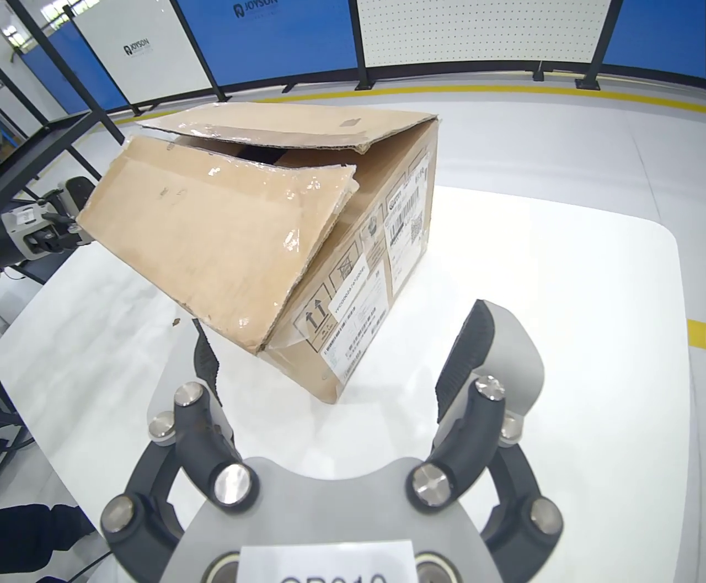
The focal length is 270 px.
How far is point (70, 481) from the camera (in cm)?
28.0
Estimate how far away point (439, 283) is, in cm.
32.8
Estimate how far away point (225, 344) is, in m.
0.341
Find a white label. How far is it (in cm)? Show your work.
Location: (356, 328)
Edges: (331, 369), (386, 282)
Apparent size = √((386 - 331)² + (369 - 282)²) = 103 px
True size ≈ 9.7 cm
Distance = focal length × true size / apparent size = 270 × 9.7 / 103 = 25.4 cm
